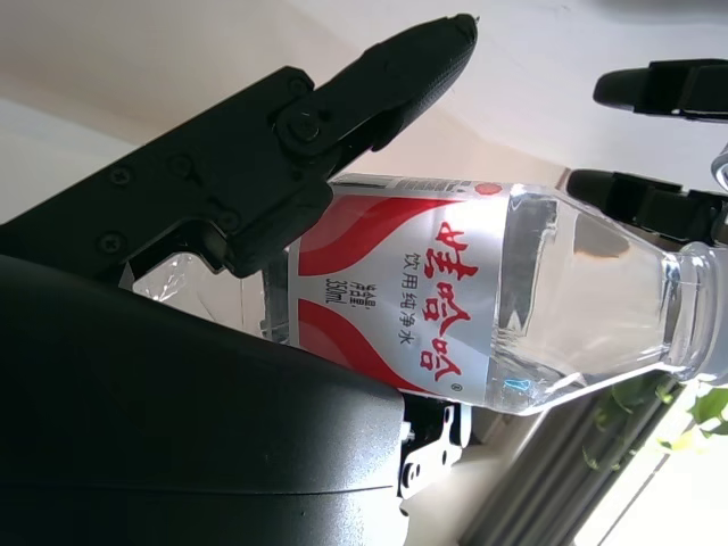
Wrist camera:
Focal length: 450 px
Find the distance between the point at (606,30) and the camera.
The point at (606,30) sits about 287 millimetres away.
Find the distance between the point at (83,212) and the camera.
The point at (83,212) sits about 67 millimetres away.
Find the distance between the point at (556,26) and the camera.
The point at (556,26) sits about 303 millimetres away.
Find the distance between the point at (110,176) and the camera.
The point at (110,176) sits about 70 millimetres away.
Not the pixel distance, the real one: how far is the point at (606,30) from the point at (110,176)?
I get 323 millimetres.
